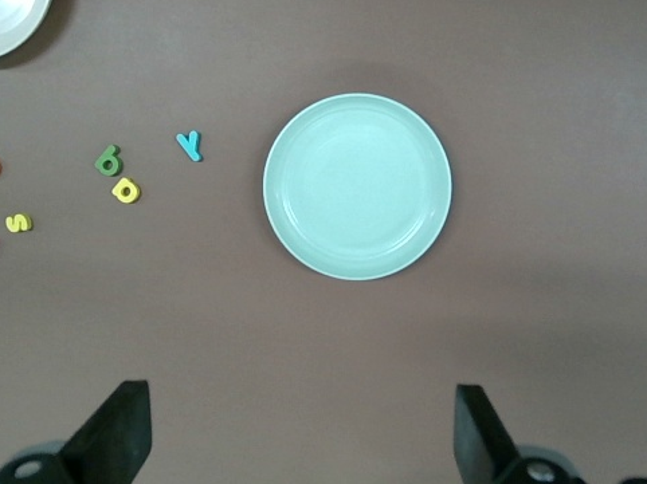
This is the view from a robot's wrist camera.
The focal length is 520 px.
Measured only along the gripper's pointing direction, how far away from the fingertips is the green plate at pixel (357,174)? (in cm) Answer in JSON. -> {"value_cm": 41.2}
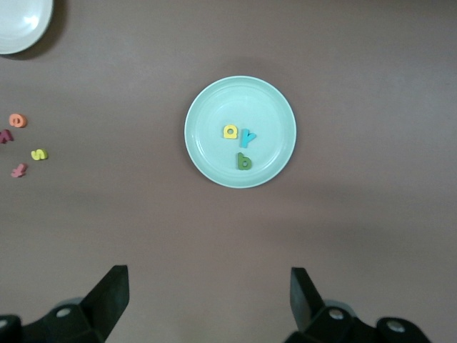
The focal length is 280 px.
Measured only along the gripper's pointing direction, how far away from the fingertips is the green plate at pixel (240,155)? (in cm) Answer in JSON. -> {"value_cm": 36.3}
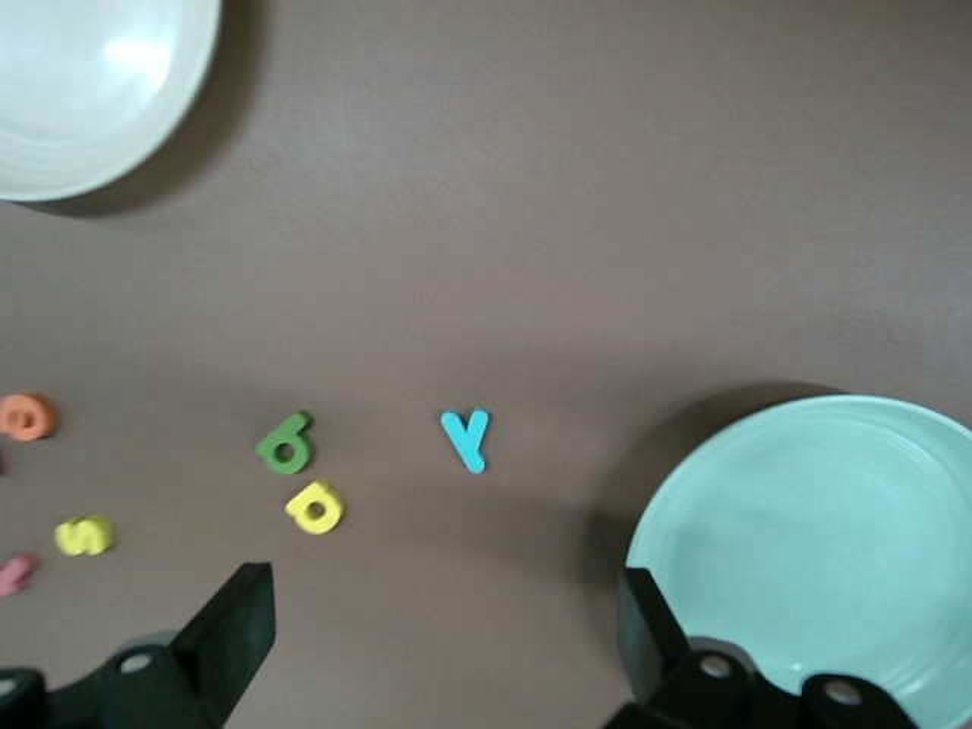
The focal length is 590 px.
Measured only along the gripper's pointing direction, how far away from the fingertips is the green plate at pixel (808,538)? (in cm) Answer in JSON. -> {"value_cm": 13.0}
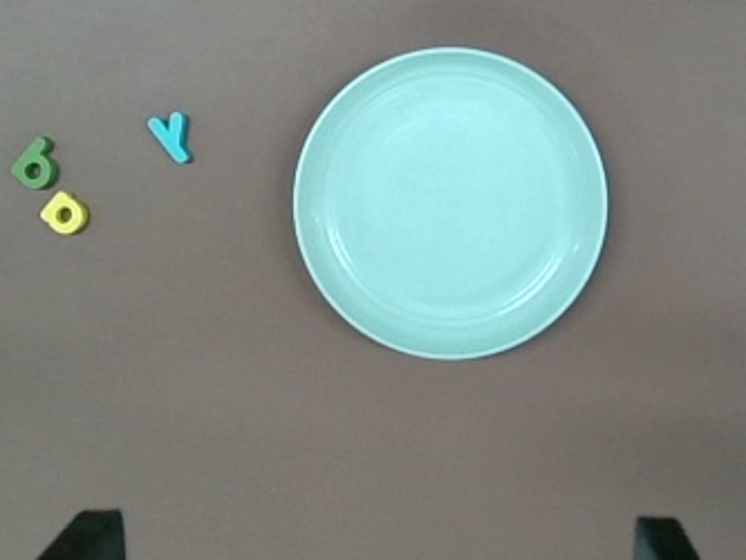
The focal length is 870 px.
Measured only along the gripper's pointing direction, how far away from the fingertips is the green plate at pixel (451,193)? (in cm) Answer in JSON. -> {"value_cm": 41.2}
